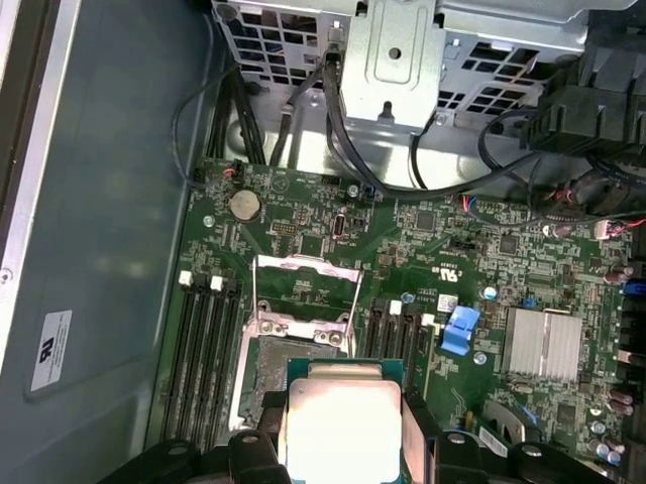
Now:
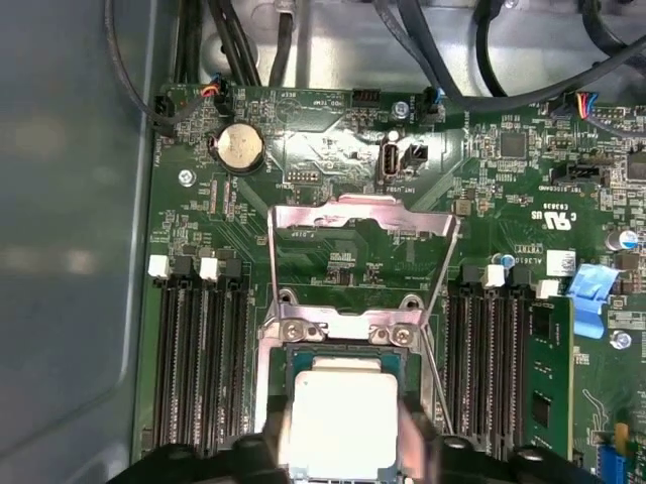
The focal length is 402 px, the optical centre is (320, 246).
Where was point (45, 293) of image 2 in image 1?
[125, 291]
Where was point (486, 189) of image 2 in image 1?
[403, 249]
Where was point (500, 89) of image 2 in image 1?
[422, 182]
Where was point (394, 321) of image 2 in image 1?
[330, 329]
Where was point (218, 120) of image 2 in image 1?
[233, 185]
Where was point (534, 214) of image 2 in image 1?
[433, 269]
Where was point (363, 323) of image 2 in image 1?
[310, 328]
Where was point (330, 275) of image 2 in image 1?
[294, 294]
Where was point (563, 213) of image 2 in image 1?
[453, 270]
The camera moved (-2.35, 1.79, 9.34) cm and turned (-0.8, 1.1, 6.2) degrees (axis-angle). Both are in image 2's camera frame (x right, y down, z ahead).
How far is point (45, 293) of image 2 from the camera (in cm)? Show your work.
Match in image 1: (125, 291)
Lens distortion: small
Corrected for the turn = (125, 291) rotated by (0.8, -1.1, -6.2) degrees = (122, 307)
Parallax in x = 122 - 45 = 77 px
Pixels from centre = 122 - 320 = -198 px
Depth = (focal length * move right - pixels from centre * move ahead) / parallax = (402 * (-2.35) - (-198) * 9.34) / 77 = (-944.7 - (-1849.32)) / 77 = 904.62 / 77 = 11.7 cm
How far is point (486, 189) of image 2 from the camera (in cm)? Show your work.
Match in image 1: (403, 249)
Lens distortion: small
Corrected for the turn = (403, 249) rotated by (0.8, -1.1, -6.2) degrees = (395, 235)
Parallax in x = 395 - 486 = -91 px
Pixels from centre = 395 - 320 = 75 px
Depth = (focal length * move right - pixels from centre * move ahead) / parallax = (402 * (-2.35) - 75 * 9.34) / (-91) = (-944.7 - 700.5) / (-91) = -1645.2 / (-91) = 18.1 cm
